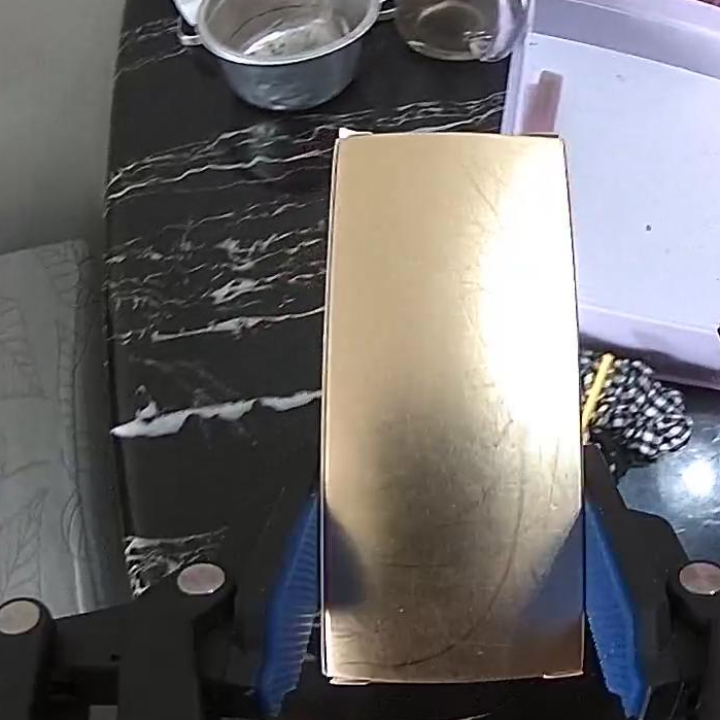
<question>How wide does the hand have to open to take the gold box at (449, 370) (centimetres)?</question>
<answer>around 4.2cm</answer>
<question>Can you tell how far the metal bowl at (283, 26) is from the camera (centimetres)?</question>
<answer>around 35.4cm</answer>
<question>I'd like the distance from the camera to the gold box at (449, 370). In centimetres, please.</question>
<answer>around 10.4cm</answer>
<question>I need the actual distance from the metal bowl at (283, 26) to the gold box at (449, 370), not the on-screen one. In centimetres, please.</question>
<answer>around 32.1cm</answer>
